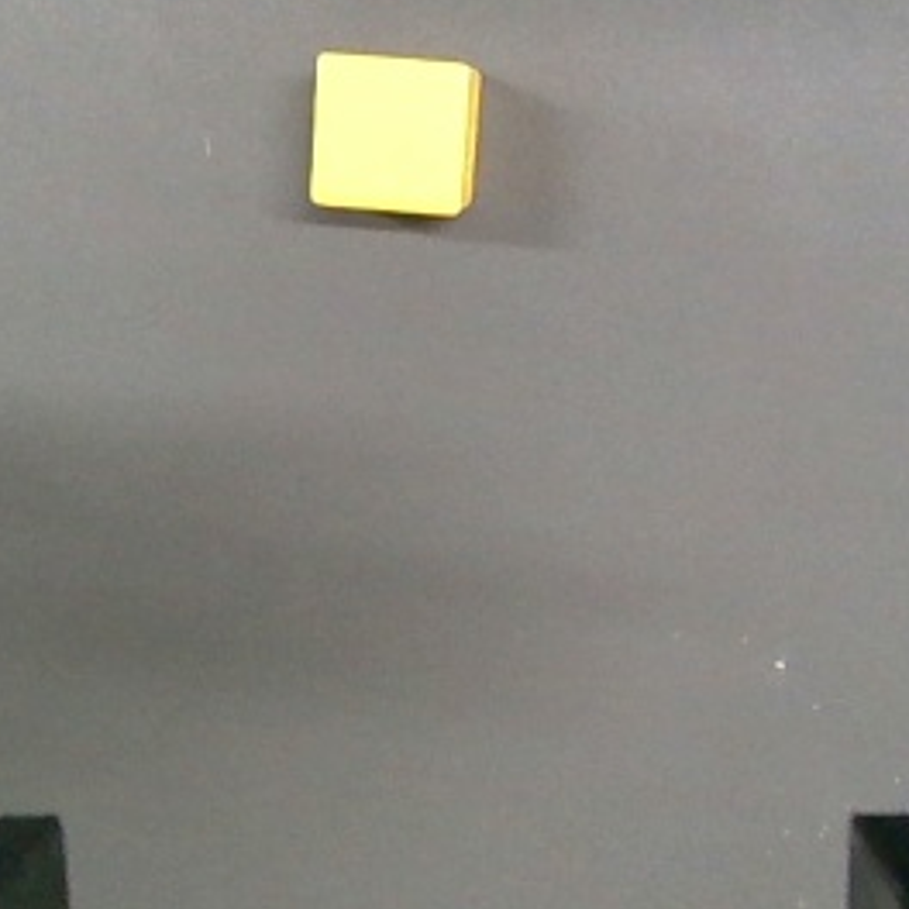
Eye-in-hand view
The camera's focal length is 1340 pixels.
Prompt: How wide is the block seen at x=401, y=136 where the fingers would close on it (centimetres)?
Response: 5.6

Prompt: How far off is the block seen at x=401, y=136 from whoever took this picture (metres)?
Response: 0.438

